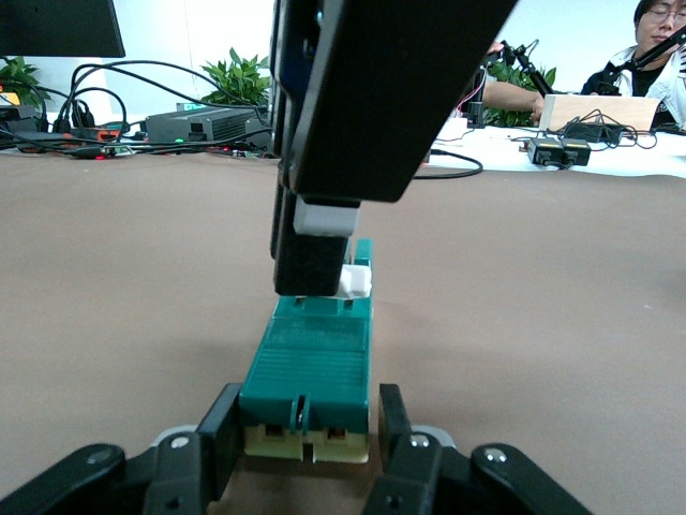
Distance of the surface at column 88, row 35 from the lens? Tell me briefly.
Roughly 73.0 cm.
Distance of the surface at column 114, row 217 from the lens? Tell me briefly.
Roughly 38.9 cm.
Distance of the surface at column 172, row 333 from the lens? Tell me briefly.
Roughly 22.0 cm.
